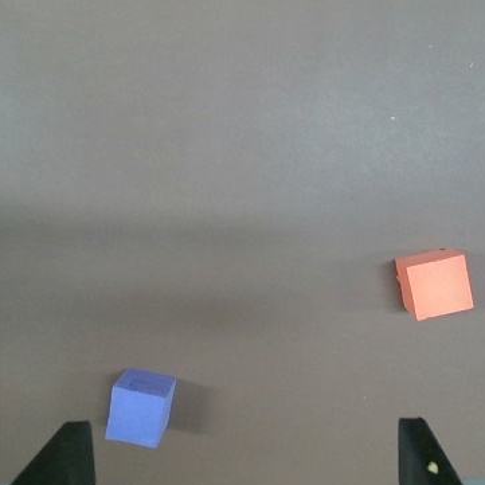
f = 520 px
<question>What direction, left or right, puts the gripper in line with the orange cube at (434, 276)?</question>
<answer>right</answer>
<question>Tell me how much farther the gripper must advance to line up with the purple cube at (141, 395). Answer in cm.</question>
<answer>roughly 38.7 cm</answer>
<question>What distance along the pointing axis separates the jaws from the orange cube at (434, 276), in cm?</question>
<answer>roughly 37.2 cm</answer>
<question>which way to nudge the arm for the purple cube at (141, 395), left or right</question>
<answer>left</answer>
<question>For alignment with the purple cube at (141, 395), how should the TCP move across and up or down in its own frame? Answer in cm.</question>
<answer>left by 13.8 cm, down by 15.9 cm</answer>
